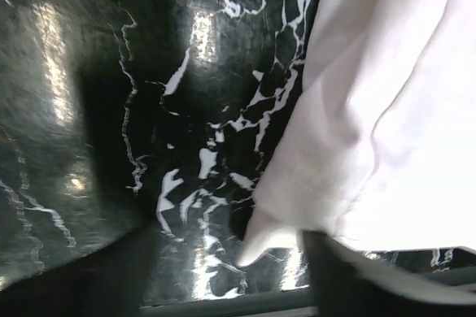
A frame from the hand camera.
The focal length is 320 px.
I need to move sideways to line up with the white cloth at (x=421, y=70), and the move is 76 mm to the right.
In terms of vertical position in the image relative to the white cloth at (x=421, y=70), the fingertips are further down.
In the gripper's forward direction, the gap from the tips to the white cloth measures 34 mm.
